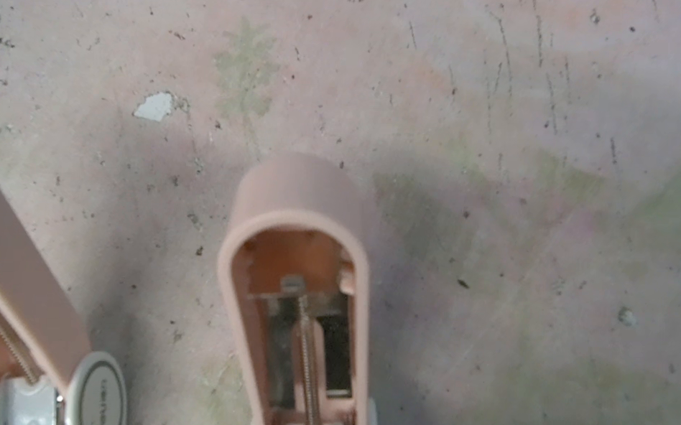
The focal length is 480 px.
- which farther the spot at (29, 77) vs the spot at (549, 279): The spot at (29, 77)
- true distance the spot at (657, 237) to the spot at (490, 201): 0.044 m
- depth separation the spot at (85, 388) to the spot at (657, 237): 0.034 m
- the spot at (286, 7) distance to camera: 0.167 m
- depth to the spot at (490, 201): 0.141 m
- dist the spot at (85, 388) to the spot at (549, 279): 0.119 m
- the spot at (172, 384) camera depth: 0.124 m
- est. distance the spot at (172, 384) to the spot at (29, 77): 0.109 m
